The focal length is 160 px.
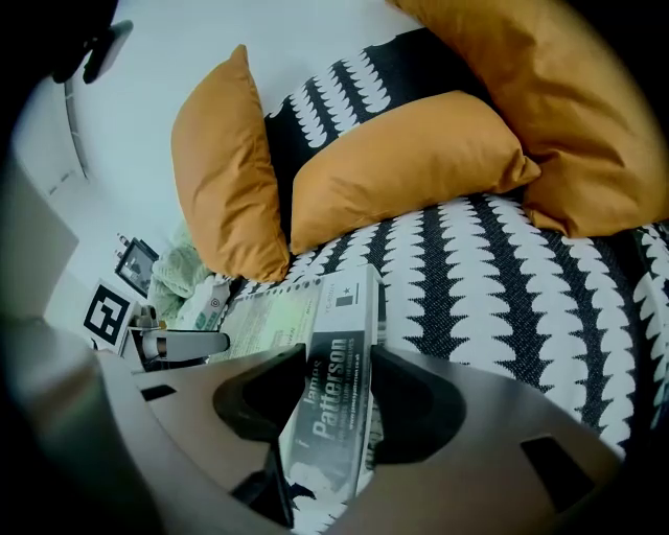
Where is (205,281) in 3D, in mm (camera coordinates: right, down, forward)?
(-509, 52, 502)

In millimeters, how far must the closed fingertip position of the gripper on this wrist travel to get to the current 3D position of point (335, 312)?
22

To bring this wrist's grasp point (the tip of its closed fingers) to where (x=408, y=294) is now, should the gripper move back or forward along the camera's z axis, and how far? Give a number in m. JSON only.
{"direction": "forward", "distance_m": 0.029}

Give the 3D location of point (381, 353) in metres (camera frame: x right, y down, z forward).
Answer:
(0.024, 0.048, 0.081)

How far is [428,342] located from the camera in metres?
0.102

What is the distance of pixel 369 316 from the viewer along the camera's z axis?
10.3cm

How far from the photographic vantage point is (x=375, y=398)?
0.080 metres

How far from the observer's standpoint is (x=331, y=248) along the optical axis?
0.833ft

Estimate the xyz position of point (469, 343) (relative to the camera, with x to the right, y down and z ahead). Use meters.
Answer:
(0.092, 0.052, 0.085)

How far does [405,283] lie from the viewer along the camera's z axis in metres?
0.144

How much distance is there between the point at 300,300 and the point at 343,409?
3.48 inches

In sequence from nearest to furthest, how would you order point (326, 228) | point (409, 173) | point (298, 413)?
point (298, 413)
point (409, 173)
point (326, 228)

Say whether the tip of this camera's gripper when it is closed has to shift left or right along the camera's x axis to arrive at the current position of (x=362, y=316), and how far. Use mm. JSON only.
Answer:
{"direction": "right", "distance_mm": 24}

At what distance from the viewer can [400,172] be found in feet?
0.510

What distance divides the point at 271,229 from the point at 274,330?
0.205m

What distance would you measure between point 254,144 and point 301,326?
323 mm

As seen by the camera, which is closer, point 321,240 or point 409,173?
point 409,173

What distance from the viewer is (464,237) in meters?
0.136

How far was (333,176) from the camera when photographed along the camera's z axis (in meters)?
0.187

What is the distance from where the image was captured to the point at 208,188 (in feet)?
0.735

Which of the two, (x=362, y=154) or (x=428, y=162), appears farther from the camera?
(x=362, y=154)

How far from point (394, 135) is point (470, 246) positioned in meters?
0.147

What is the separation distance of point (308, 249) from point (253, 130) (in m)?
0.255

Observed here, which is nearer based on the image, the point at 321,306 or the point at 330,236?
the point at 321,306

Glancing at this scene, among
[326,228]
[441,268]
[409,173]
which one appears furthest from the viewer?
[326,228]

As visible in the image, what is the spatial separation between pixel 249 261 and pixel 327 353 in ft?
0.831

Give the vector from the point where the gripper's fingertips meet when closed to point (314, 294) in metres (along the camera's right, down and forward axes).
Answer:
(-0.013, -0.031, 0.024)
